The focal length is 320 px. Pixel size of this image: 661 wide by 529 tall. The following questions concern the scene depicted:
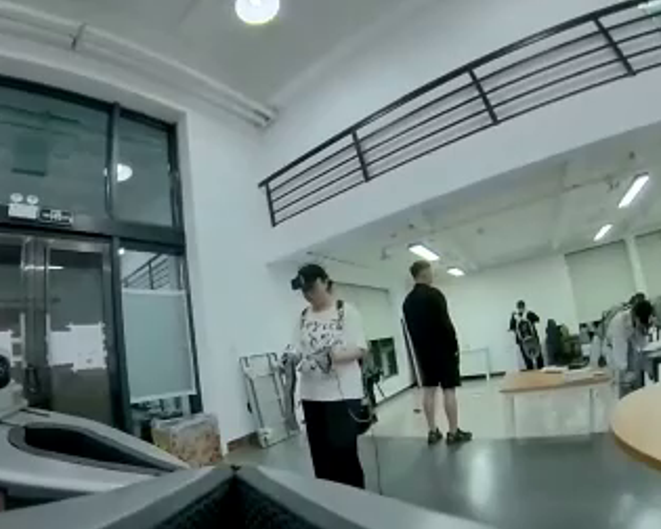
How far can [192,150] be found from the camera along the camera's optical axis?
12.889 feet

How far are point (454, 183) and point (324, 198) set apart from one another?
1693mm

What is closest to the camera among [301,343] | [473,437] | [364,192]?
[301,343]

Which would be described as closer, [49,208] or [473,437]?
[49,208]

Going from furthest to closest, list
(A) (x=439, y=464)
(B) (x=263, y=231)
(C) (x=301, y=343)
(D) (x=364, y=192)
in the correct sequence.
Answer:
(B) (x=263, y=231) → (D) (x=364, y=192) → (A) (x=439, y=464) → (C) (x=301, y=343)

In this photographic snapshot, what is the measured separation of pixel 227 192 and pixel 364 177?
180.6 centimetres

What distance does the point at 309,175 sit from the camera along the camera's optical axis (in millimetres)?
4477

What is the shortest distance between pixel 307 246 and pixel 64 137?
10.875 feet

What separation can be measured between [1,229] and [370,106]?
4.353 metres

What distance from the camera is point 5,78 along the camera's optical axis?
2238mm

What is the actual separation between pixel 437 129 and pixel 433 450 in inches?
129.31

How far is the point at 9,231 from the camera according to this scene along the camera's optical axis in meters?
2.020

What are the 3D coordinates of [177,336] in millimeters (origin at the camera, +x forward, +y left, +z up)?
(3329, 1757, -823)

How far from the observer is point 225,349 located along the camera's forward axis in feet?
11.415

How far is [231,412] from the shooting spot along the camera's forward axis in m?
3.296

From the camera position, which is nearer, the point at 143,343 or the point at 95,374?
the point at 95,374

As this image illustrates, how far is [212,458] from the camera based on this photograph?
272.7cm

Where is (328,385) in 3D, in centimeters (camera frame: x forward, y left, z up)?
(173.6, -0.8, -67.3)

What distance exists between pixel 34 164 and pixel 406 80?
4346mm

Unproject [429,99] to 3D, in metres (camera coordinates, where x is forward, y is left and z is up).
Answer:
(3.656, -1.186, 1.882)

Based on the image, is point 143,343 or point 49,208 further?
point 143,343

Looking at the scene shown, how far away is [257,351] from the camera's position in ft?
12.685

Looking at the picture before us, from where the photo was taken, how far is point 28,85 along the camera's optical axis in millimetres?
2484
